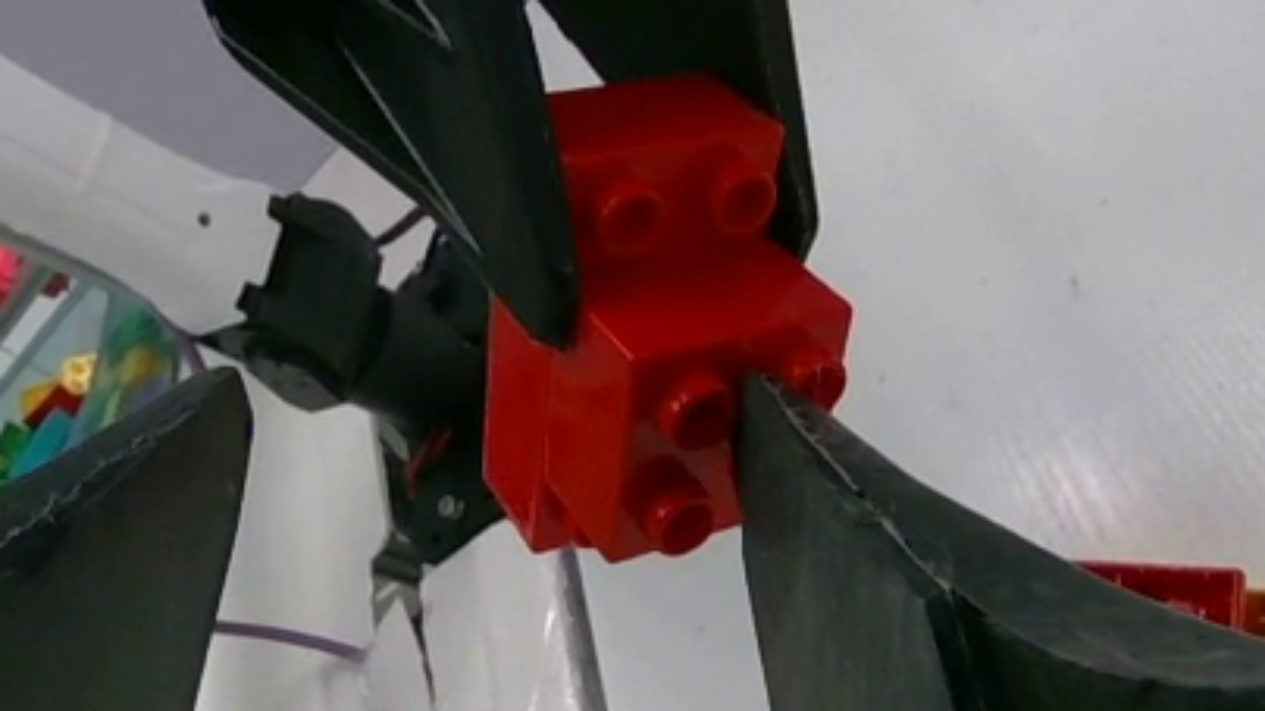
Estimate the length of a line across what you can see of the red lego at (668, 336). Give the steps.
Real size ≈ 6.3 cm
Edges: (657, 552), (682, 79)
Size in the image = √((682 − 657)² + (552 − 79)²) = 474 px
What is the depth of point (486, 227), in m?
0.158
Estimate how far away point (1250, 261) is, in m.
0.363
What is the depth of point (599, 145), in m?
0.153
